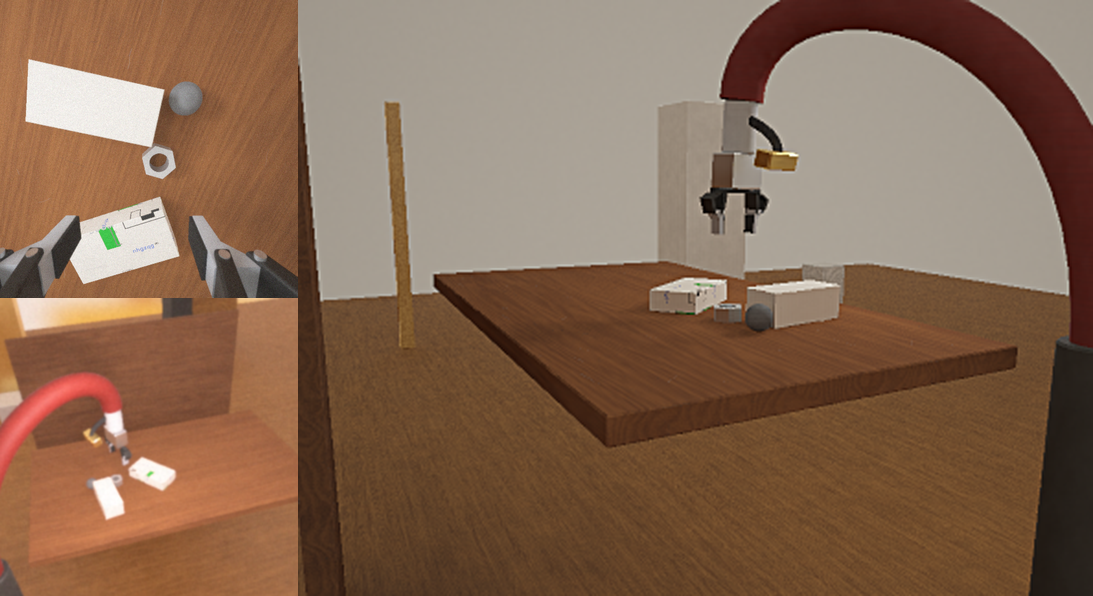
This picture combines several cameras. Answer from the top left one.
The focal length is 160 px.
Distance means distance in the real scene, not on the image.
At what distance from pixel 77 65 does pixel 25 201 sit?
0.204 metres

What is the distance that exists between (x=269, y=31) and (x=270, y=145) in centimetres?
13.9

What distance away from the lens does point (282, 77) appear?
0.664 ft

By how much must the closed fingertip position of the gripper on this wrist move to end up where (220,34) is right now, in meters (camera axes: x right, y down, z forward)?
(0.093, -0.184, 0.087)

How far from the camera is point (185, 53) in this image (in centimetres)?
19.3

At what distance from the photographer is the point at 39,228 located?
0.786 feet

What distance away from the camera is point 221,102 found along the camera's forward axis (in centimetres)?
20.7

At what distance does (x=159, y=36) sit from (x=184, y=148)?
0.459 ft

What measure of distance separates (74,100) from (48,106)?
27 millimetres

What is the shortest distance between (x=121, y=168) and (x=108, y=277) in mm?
193

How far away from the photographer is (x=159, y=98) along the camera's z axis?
0.156 m

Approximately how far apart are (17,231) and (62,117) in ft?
0.693

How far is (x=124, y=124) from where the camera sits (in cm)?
16.0

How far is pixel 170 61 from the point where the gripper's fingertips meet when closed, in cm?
18.4

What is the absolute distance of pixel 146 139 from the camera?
16.4cm

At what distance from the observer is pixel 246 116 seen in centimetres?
21.2

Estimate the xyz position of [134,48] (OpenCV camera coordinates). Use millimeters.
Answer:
(-17, -120, 190)

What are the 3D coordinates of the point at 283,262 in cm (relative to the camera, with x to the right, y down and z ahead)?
(21.9, 18.3, 26.6)

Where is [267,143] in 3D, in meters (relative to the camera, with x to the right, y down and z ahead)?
(0.160, -0.008, 0.221)

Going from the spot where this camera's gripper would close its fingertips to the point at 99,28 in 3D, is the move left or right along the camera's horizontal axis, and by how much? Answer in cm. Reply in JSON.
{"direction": "left", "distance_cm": 4.8}

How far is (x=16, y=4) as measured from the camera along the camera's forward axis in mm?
176
